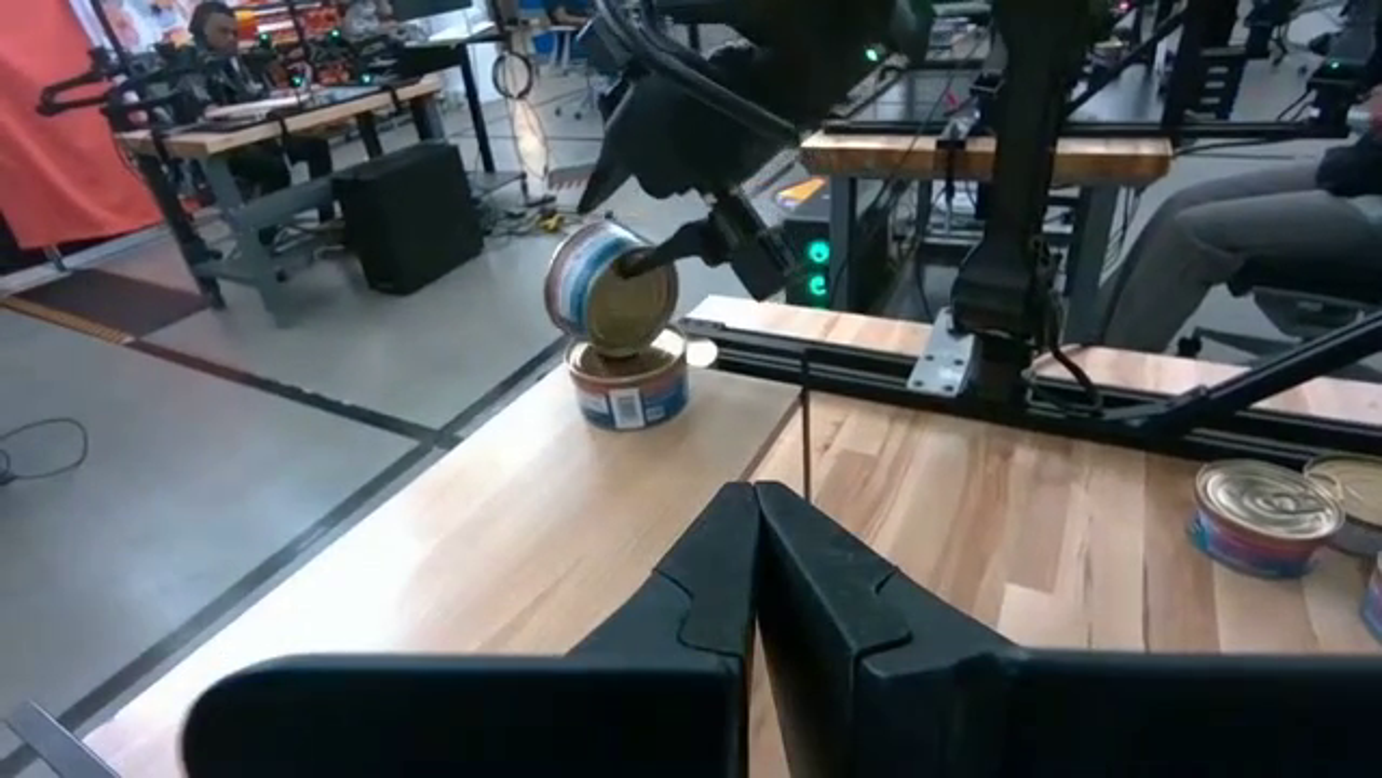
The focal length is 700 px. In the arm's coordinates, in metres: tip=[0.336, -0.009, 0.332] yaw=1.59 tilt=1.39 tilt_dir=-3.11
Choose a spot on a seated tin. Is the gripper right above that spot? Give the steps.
Seated tin: at (629, 385)
Spot straight below the gripper: below the image
Gap right in the image ≈ -0.068 m
Gap up in the image ≈ 0.320 m
Image right, in the arm's axes = (cos(yaw), sin(yaw)) = (cos(1.59), sin(1.59)) = (-0.019, 1.000)
Image up, in the arm's axes = (-sin(yaw), cos(yaw)) = (-1.000, -0.019)
Move = gap right × image right + gap up × image up = -0.068 × (-0.019, 1.000) + 0.320 × (-1.000, -0.019) = (-0.319, -0.074) m
New position = tip + move = (0.336, -0.009) + (-0.319, -0.074) = (0.017, -0.083) m
Length of the move = √((-0.319)² + (-0.074)²) = 0.327 m
Lined up (within 0.02 m)? 0.327 ≥ 0.02, so no
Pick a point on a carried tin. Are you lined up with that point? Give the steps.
Carried tin: at (601, 292)
Spot straight below the gripper: below the image
Gap right in the image ≈ -0.079 m
Gap up in the image ≈ 0.334 m
Image right, in the arm's axes = (cos(yaw), sin(yaw)) = (cos(1.59), sin(1.59)) = (-0.019, 1.000)
Image up, in the arm's axes = (-sin(yaw), cos(yaw)) = (-1.000, -0.019)
Move = gap right × image right + gap up × image up = -0.079 × (-0.019, 1.000) + 0.334 × (-1.000, -0.019) = (-0.332, -0.085) m
New position = tip + move = (0.336, -0.009) + (-0.332, -0.085) = (0.004, -0.094) m
Length of the move = √((-0.332)² + (-0.085)²) = 0.343 m
Lined up (within 0.02 m)? 0.343 ≥ 0.02, so no
